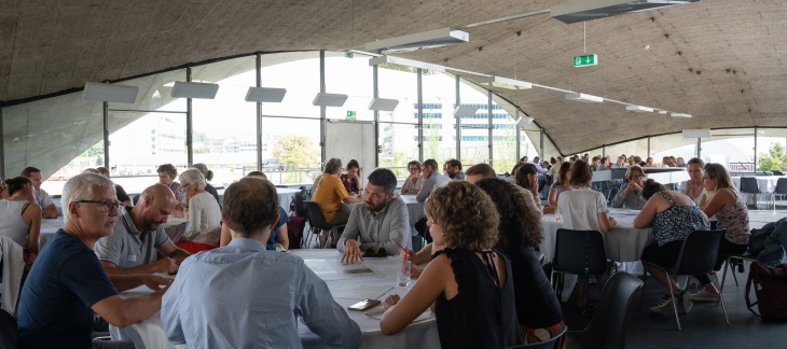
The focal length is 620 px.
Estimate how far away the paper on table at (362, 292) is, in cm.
286.9
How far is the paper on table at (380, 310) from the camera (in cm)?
248.0
